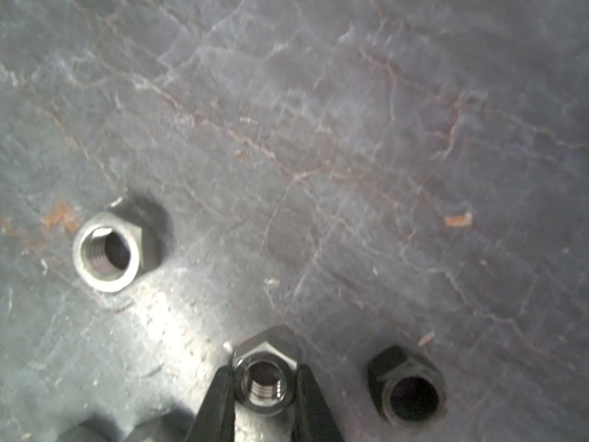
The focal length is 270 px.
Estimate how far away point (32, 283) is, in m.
0.10
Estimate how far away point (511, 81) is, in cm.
8.7
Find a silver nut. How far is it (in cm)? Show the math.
Position in the image: (267, 359)
Edges: (232, 362), (295, 375)
Size in pixels = √((295 - 232)² + (375 - 362)²) = 64 px
Real size ≈ 2.1 cm
Depth = focal length × real size / size in pixels = 270 × 2.1 / 64 = 8.9 cm
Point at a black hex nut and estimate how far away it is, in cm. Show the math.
Position in the image: (407, 386)
Edges: (373, 401), (439, 371)
Size in pixels = √((439 - 373)² + (401 - 371)²) = 72 px
Real size ≈ 2.2 cm
Depth = focal length × real size / size in pixels = 270 × 2.2 / 72 = 8.2 cm
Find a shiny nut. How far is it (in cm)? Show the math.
Position in the image: (114, 246)
Edges: (78, 273), (143, 227)
Size in pixels = √((143 - 78)² + (273 - 227)²) = 80 px
Real size ≈ 2.7 cm
Depth = focal length × real size / size in pixels = 270 × 2.7 / 80 = 9.1 cm
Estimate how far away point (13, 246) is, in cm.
10.4
